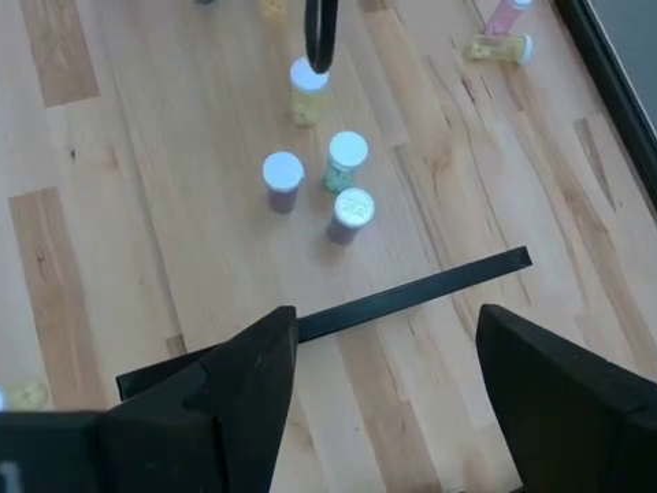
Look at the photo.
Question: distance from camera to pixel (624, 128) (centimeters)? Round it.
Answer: roughly 45 centimeters

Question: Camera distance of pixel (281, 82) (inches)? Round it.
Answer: roughly 15 inches

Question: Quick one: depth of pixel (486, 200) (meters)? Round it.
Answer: roughly 0.43 meters

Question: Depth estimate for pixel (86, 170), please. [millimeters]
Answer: roughly 390 millimeters

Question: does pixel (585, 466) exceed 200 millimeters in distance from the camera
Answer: no

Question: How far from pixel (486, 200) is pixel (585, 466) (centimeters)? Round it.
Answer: roughly 39 centimeters

